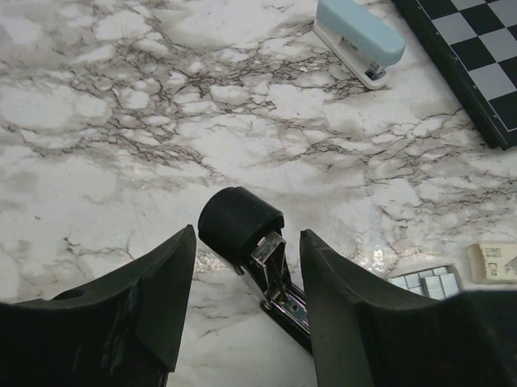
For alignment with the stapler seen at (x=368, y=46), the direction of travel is right.
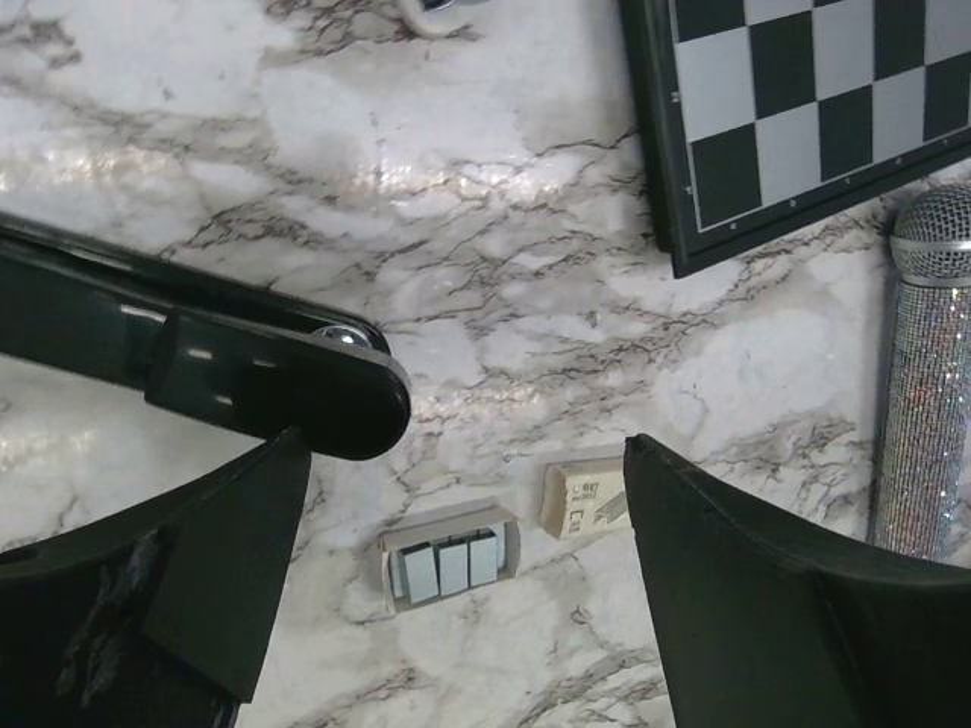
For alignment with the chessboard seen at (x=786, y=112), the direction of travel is right.
